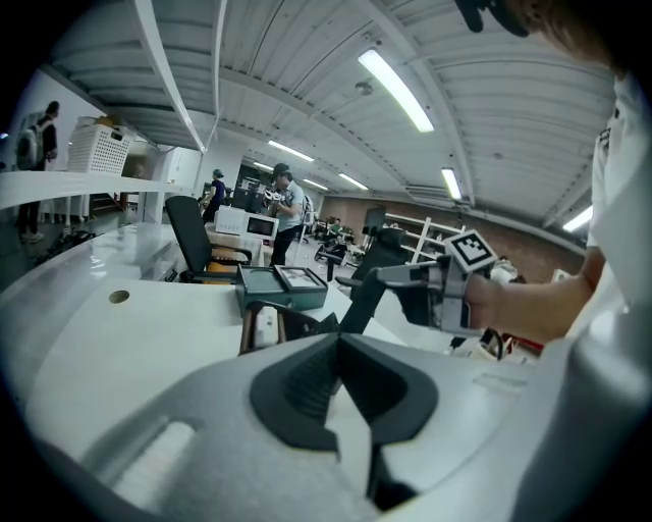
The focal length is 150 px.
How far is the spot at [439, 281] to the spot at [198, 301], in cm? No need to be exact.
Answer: approx 51 cm
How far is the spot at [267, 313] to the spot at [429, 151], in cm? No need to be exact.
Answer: approx 343 cm
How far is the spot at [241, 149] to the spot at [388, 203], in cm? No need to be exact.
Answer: approx 508 cm
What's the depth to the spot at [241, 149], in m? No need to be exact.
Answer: 3.77 m or so.
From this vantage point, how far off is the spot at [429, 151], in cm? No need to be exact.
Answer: Maybe 223 cm.
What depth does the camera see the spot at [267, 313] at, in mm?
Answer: Its depth is about 169 mm.
